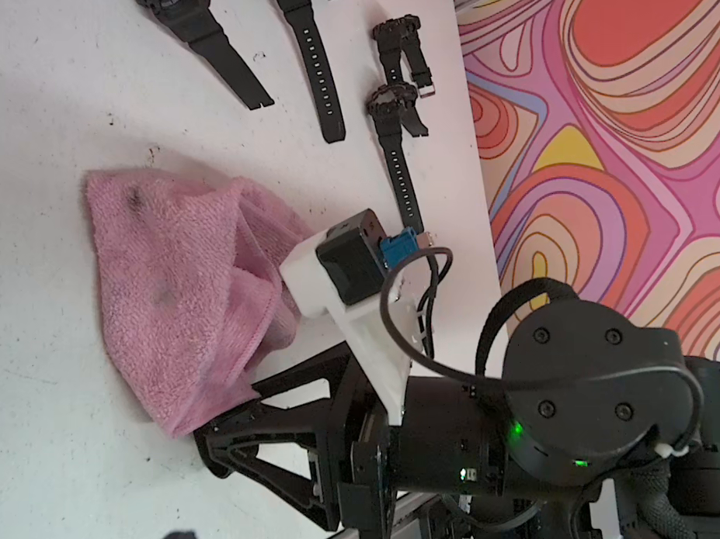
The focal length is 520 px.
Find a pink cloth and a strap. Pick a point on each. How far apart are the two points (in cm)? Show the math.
Pink cloth: at (192, 243), depth ~ 27.1 cm
Strap: at (202, 33), depth ~ 32.7 cm
Gap in the image plane ~ 12.7 cm
Depth gap = 32.7 - 27.1 = 5.6 cm
Total distance = sqrt(gap in the image plane**2 + depth gap**2) = sqrt(12.7**2 + 5.6**2) = 13.9 cm
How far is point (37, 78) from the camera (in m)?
0.26
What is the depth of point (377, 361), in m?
0.25
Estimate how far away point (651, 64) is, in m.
0.80
